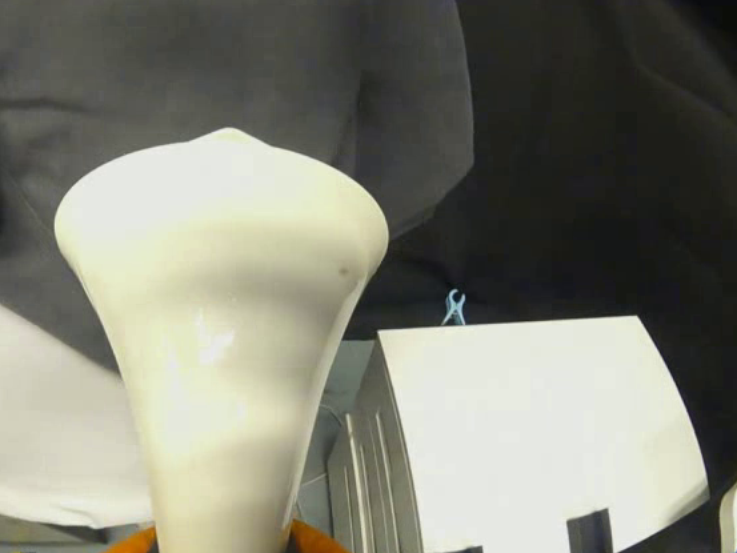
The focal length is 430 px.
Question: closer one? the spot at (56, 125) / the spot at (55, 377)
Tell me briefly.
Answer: the spot at (56, 125)

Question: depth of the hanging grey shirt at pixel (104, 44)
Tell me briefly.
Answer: Maybe 0.12 m.

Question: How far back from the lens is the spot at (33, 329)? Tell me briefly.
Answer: 0.18 m, roughly.

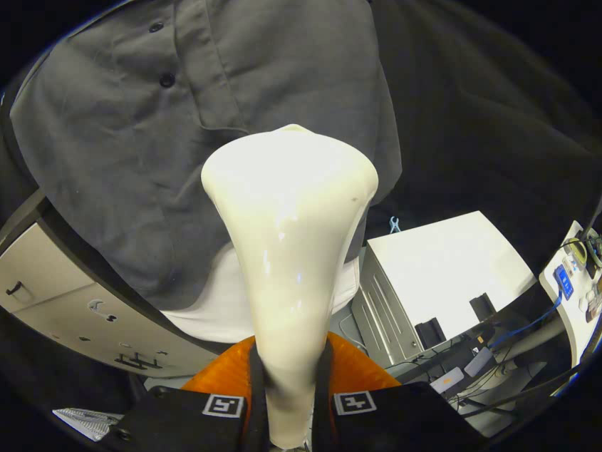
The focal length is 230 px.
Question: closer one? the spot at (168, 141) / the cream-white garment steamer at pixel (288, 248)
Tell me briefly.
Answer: the cream-white garment steamer at pixel (288, 248)

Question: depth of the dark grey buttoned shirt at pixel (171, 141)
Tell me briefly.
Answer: Maybe 0.19 m.

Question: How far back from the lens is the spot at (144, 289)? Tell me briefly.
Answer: 0.25 m, roughly.

